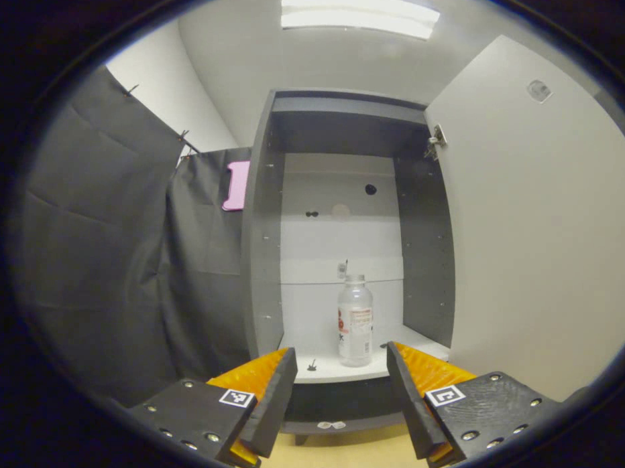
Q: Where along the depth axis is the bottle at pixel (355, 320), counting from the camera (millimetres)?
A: 90
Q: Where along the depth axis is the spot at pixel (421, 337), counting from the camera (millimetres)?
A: 121
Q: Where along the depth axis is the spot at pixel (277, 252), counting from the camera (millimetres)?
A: 158
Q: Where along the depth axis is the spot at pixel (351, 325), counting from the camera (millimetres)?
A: 90
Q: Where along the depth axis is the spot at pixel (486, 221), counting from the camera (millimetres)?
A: 72
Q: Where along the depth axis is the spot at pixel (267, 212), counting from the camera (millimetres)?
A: 122
